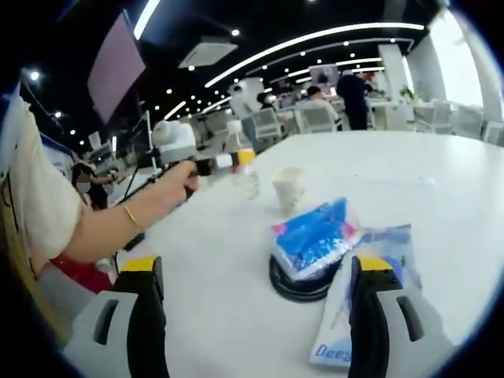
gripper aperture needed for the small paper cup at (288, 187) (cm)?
Roughly 5.7 cm
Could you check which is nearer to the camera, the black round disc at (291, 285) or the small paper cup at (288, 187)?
The black round disc
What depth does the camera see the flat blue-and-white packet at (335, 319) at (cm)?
Roughly 12.2 cm
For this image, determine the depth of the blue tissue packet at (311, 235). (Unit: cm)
Roughly 21.3 cm
